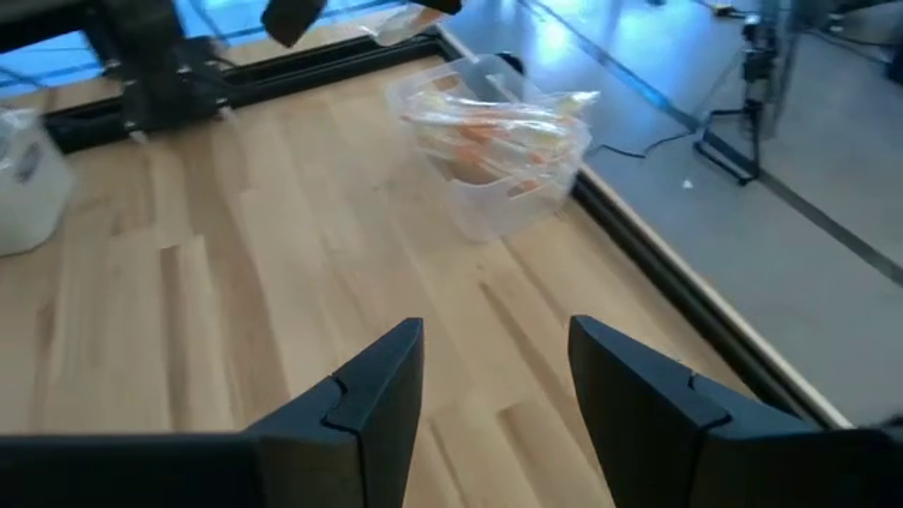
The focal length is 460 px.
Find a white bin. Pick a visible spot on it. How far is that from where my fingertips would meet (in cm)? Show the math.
Where the fingertips would meet: at (504, 331), depth ≈ 10.9 cm
White bin: at (35, 175), depth ≈ 45.4 cm
Forward = object depth − fingertip depth = 45.4 − 10.9 = 34.5 cm
Right of the fingertips ≈ -43.7 cm
Down from the fingertips ≈ -9.7 cm
Straight-line distance = √(forward² + right² + down²) = √(34.5² + (-43.7)² + (-9.7)²) = 56.5 cm
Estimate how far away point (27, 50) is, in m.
0.735
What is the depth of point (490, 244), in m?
0.447
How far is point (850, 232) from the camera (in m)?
1.555
